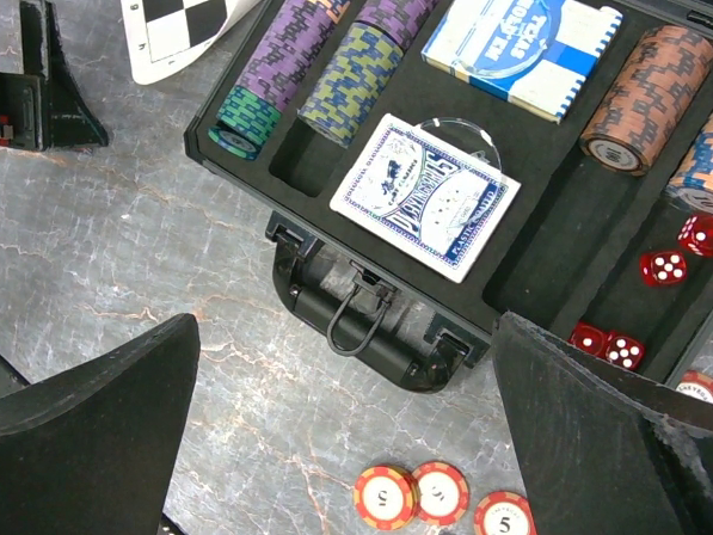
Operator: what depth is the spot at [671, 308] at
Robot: Approximately 11.2 in
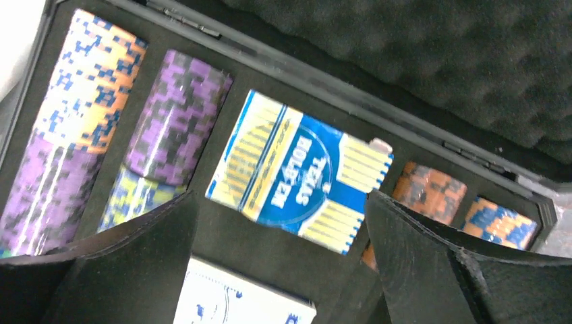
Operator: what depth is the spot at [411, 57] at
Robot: Approximately 6.3 in
